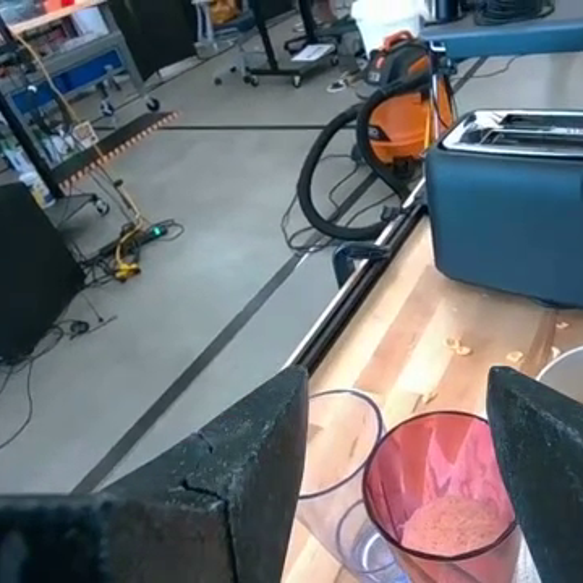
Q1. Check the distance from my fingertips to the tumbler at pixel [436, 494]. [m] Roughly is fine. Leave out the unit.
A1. 0.27

